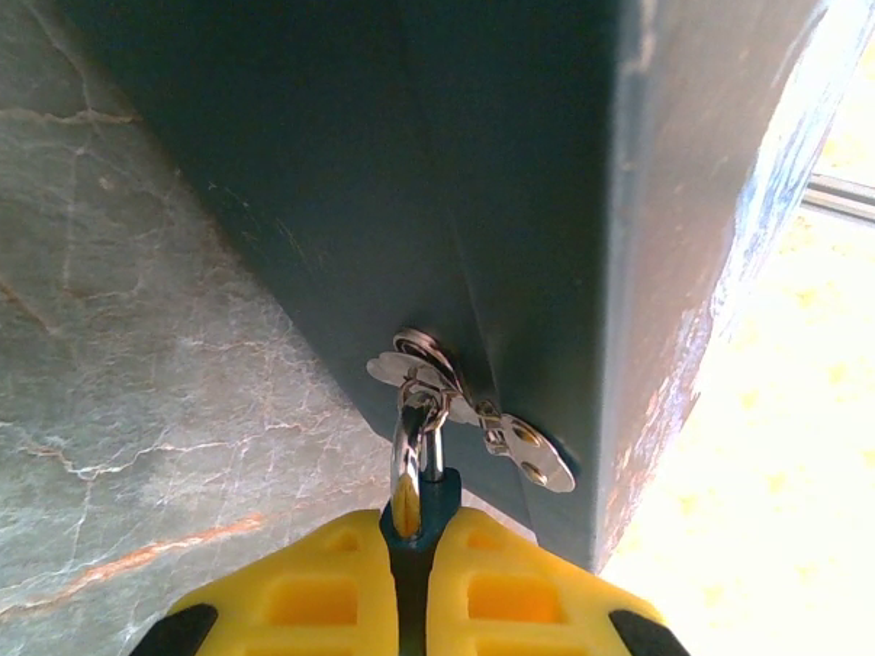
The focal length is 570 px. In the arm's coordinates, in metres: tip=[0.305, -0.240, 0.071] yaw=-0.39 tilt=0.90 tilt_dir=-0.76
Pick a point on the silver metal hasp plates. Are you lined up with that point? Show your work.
Silver metal hasp plates: at (527, 449)
Going straight down, the gripper lands at: (199, 376)
Offset right in the picture ≈ 0.019 m
Offset up in the picture ≈ 0.015 m (measured parallel to the ground, though from here the point appears below the landing spot)
Picture right, in the arm's axes = (cos(yaw), sin(yaw)) = (cos(-0.39), sin(-0.39)) = (0.925, -0.380)
Picture up, in the arm's axes = (-sin(yaw), cos(yaw)) = (0.380, 0.925)
Move = offset right · picture right + offset up · picture up = 0.019 · (0.925, -0.380) + 0.015 · (0.380, 0.925) = (0.023, 0.007) m
Goal = tip + move = (0.305, -0.240) + (0.023, 0.007) = (0.328, -0.233) m
Length of the move = √(0.023² + 0.007²) = 0.024 m
Lined up (within 0.02 m)? 0.024 ≥ 0.02, so no
